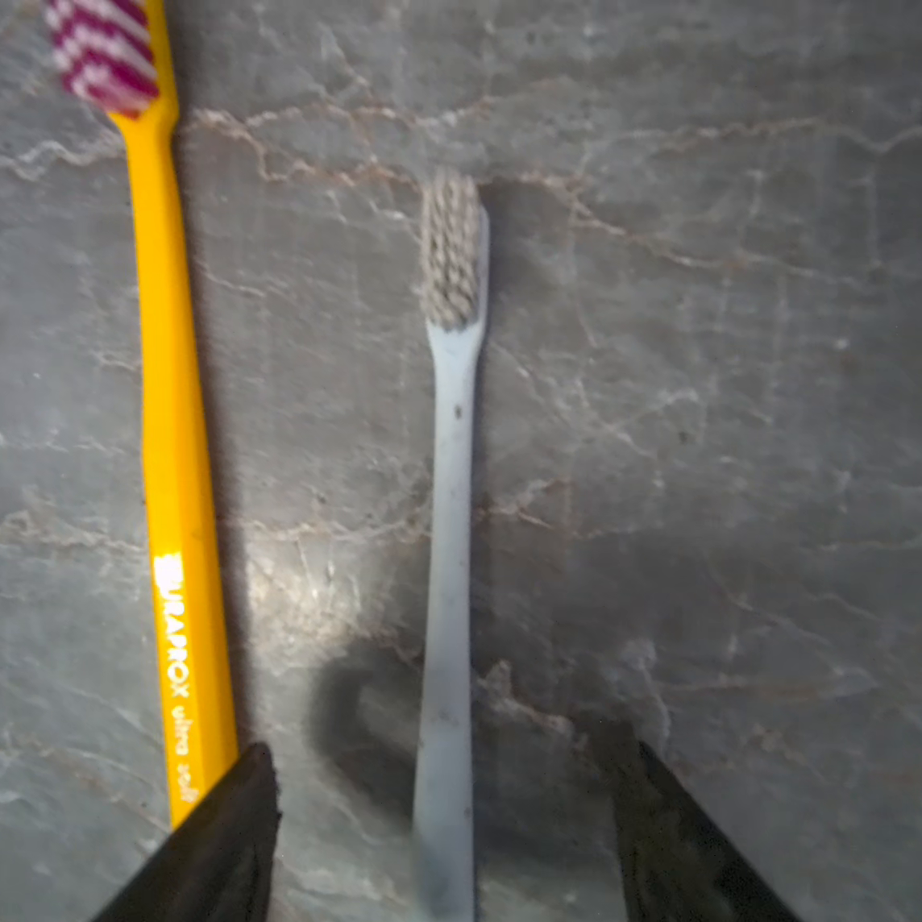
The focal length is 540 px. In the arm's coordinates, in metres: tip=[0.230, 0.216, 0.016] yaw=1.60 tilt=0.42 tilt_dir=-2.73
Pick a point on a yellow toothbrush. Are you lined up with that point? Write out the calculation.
Yellow toothbrush: at (174, 468)
Spot straight below the gripper: (446, 771)
Gap right in the image ≈ -0.050 m
Gap up in the image ≈ 0.050 m
Image right, in the arm's axes = (cos(yaw), sin(yaw)) = (cos(1.60), sin(1.60)) = (-0.029, 1.000)
Image up, in the arm's axes = (-sin(yaw), cos(yaw)) = (-1.000, -0.029)
Move = gap right · image right + gap up · image up = -0.050 · (-0.029, 1.000) + 0.050 · (-1.000, -0.029) = (-0.049, -0.051) m
New position = tip + move = (0.230, 0.216) + (-0.049, -0.051) = (0.181, 0.165) m
Distance to move = √((-0.049)² + (-0.051)²) = 0.071 m
Lined up (within 0.02 m)? 0.071 ≥ 0.02, so no
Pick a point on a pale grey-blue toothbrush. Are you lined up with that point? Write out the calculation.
Pale grey-blue toothbrush: at (450, 502)
Spot straight below the gripper: (446, 771)
Gap right in the image ≈ 0.000 m
Gap up in the image ≈ 0.046 m
Image right, in the arm's axes = (cos(yaw), sin(yaw)) = (cos(1.60), sin(1.60)) = (-0.029, 1.000)
Image up, in the arm's axes = (-sin(yaw), cos(yaw)) = (-1.000, -0.029)
Move = gap right · image right + gap up · image up = 0.000 · (-0.029, 1.000) + 0.046 · (-1.000, -0.029) = (-0.046, -0.001) m
New position = tip + move = (0.230, 0.216) + (-0.046, -0.001) = (0.184, 0.215) m
Distance to move = √((-0.046)² + (-0.001)²) = 0.046 m
Lined up (within 0.02 m)? 0.046 ≥ 0.02, so no
